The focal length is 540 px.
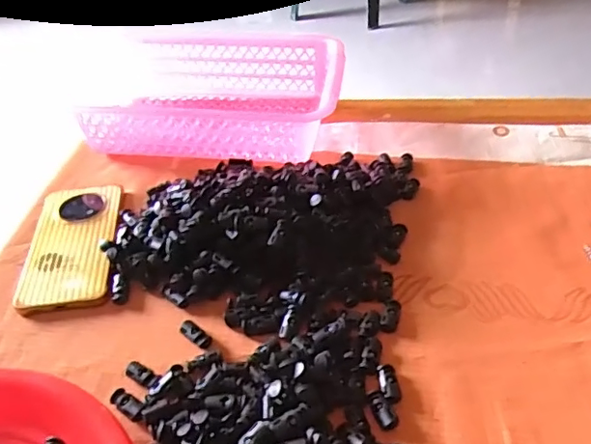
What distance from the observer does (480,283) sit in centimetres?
46.9

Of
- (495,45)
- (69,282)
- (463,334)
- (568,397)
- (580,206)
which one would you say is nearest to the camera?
(568,397)

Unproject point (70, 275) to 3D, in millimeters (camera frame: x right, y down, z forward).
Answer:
(-197, 47, 476)

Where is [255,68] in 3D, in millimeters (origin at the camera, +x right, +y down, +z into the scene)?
(-53, -204, 720)

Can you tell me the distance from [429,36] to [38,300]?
2136 millimetres

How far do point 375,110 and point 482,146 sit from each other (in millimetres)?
148

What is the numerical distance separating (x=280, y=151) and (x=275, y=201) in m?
0.14

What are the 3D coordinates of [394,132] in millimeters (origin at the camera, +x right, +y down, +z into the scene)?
(117, -105, 640)

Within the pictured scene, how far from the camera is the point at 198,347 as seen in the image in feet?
1.37

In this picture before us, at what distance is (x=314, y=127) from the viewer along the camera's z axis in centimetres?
61.2

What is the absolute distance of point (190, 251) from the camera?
0.47 meters

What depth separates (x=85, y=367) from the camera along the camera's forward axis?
41.1 cm

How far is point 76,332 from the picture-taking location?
1.412 ft

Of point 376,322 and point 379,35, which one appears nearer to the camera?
point 376,322

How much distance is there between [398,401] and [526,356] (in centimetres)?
11.0

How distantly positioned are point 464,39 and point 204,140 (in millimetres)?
2125

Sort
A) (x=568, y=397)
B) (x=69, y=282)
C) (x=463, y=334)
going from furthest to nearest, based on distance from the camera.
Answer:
(x=69, y=282) > (x=463, y=334) > (x=568, y=397)

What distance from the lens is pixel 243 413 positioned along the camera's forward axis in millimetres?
358

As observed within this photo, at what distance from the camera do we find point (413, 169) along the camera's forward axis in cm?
58.6

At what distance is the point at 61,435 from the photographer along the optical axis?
1.185 ft

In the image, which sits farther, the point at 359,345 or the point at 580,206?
the point at 580,206

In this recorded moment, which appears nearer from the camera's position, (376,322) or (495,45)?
(376,322)

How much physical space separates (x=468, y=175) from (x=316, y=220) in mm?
206
